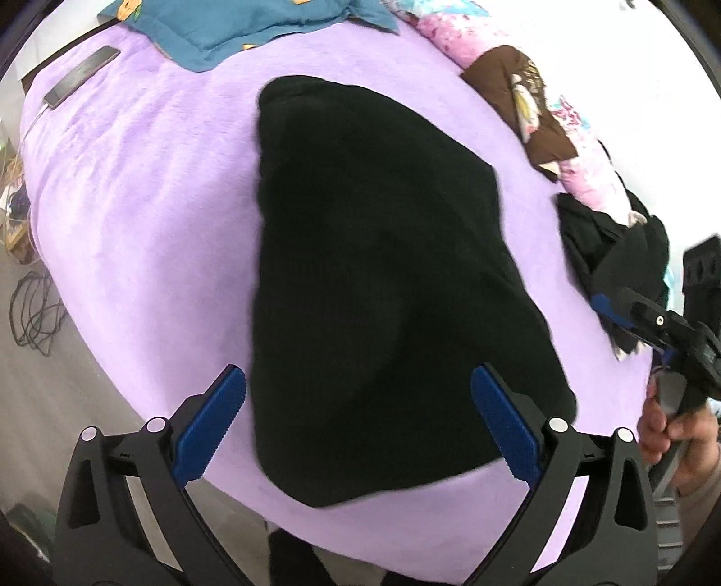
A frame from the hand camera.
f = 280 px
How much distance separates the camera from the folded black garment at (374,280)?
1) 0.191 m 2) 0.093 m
1)
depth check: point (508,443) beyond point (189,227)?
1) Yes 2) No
2)
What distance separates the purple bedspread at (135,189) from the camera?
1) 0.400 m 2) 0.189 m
2)
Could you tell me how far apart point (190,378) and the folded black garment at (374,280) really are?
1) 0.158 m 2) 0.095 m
1)
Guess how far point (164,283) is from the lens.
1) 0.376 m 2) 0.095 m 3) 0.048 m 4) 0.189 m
4)
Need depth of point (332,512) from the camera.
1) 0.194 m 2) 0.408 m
1)
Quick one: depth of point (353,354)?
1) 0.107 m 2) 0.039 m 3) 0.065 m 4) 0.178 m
4)
